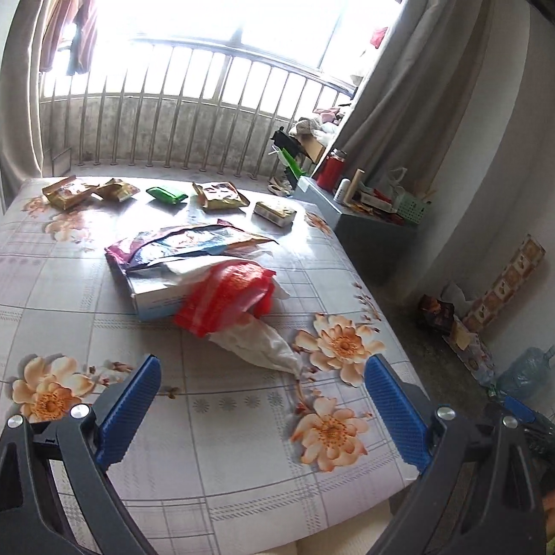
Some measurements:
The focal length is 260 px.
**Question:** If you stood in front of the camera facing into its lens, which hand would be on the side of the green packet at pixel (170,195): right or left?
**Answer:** Right.

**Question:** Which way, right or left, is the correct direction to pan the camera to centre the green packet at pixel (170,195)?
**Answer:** Left.

